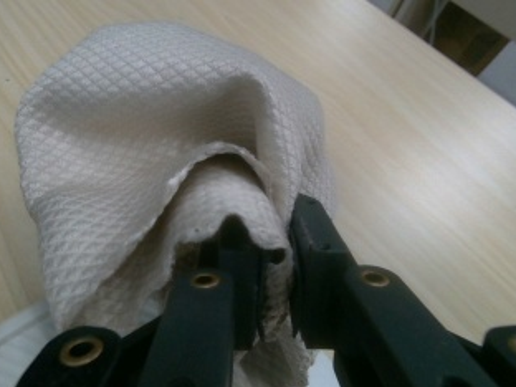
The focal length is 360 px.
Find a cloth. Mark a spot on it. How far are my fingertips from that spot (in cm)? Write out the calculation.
Where the fingertips would meet: pixel (264, 219), depth: about 11.2 cm
Cloth: pixel (169, 129), depth: about 9.1 cm
Ahead = object depth - fingertip depth = 9.1 - 11.2 = -2.1 cm
Right of the fingertips: about -2.6 cm
Down from the fingertips: about -2.4 cm
Distance = sqrt(ahead^2 + right^2 + down^2) = sqrt((-2.1)^2 + (-2.6)^2 + (-2.4)^2) = 4.1 cm
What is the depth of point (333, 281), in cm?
7.3
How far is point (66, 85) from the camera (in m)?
0.085
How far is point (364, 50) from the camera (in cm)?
30.4
